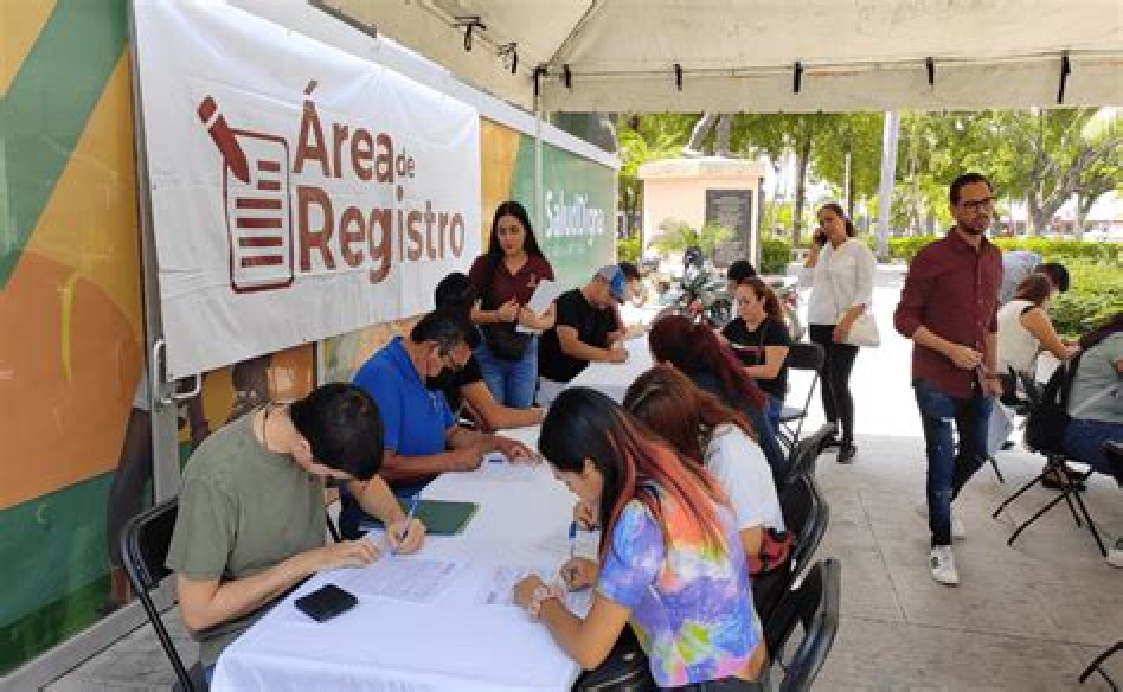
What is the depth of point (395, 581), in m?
1.786
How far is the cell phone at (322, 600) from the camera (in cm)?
163.2
